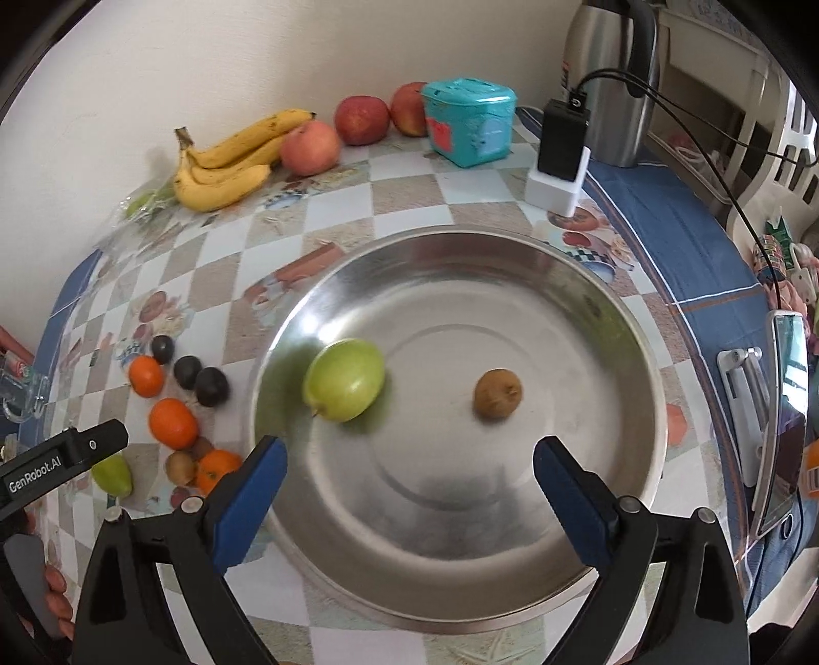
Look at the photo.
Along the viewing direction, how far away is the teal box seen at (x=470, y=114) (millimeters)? roughly 228 mm
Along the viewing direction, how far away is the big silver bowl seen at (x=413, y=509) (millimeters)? roughly 156 mm
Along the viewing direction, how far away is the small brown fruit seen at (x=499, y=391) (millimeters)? roughly 157 mm
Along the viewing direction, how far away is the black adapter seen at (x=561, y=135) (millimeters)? roughly 185 mm
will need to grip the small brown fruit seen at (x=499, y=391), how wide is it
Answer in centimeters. roughly 2.6 cm
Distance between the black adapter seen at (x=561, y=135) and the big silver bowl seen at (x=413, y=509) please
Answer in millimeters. roughly 288 mm
